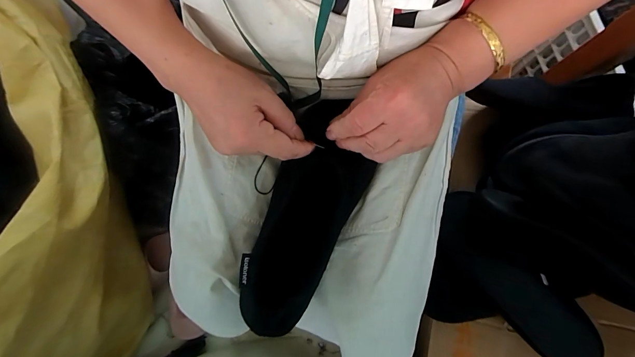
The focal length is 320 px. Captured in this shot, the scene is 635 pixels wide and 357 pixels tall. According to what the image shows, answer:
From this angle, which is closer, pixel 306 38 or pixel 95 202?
pixel 306 38

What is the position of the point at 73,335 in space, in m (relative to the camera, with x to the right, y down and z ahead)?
(-0.393, 0.253, 0.509)

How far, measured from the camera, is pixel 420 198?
342mm

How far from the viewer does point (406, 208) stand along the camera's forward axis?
0.34 meters

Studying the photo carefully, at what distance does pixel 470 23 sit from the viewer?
0.870 feet

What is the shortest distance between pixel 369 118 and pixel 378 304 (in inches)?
7.34

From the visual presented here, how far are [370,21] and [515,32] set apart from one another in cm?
14.8

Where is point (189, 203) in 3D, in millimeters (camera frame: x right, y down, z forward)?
(-145, 28, 358)

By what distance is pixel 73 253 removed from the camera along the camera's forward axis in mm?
454

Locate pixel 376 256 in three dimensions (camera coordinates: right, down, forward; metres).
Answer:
(0.061, 0.080, 0.326)

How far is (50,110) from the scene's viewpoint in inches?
18.27

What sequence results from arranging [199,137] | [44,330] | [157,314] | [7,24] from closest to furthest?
1. [199,137]
2. [44,330]
3. [7,24]
4. [157,314]

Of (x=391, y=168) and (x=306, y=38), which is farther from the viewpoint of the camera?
(x=391, y=168)

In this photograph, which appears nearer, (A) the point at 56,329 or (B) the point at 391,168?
(B) the point at 391,168

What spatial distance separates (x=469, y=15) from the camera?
0.27 meters

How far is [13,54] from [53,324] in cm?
40.7

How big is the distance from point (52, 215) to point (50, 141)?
0.11 meters

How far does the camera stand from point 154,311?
715mm

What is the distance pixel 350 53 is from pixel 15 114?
53.2cm

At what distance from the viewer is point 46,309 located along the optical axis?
0.43m

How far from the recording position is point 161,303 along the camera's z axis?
727 mm

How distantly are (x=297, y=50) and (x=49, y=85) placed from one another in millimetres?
460

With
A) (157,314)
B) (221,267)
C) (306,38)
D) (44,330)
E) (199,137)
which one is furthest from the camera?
(157,314)
